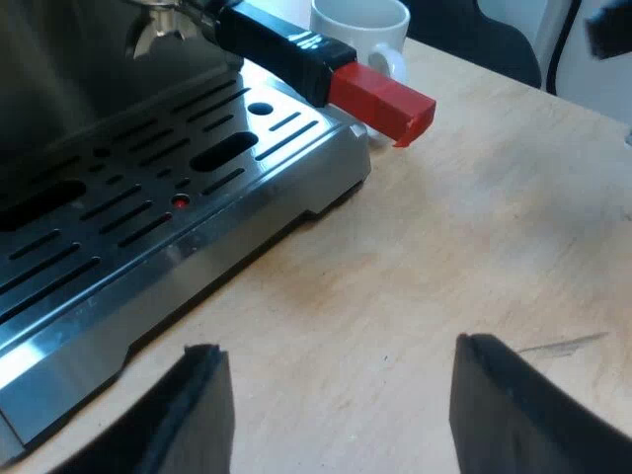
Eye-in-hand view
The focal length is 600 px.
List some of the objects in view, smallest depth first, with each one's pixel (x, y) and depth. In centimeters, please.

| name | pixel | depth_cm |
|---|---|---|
| black portafilter | [609, 31] | 30.4 |
| silver espresso machine | [140, 167] | 37.1 |
| white mug | [376, 29] | 46.2 |
| black chair | [458, 28] | 107.1 |

